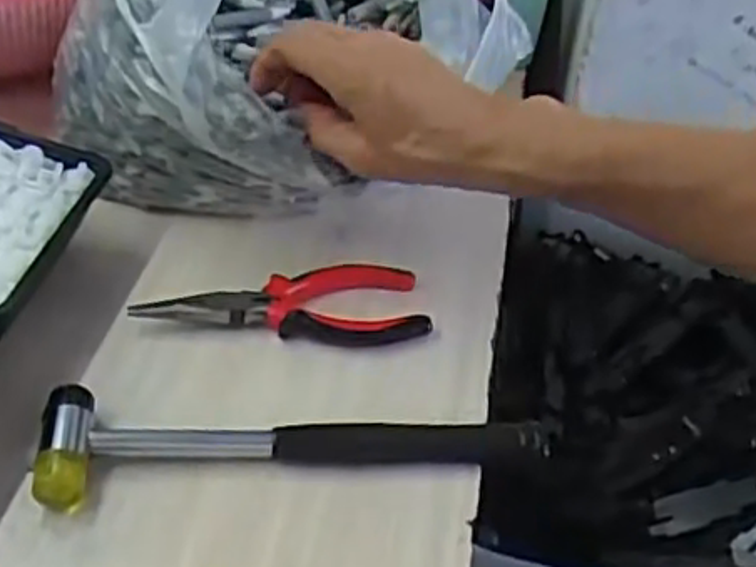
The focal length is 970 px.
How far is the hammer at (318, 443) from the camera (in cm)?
46.6
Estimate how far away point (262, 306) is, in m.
0.53
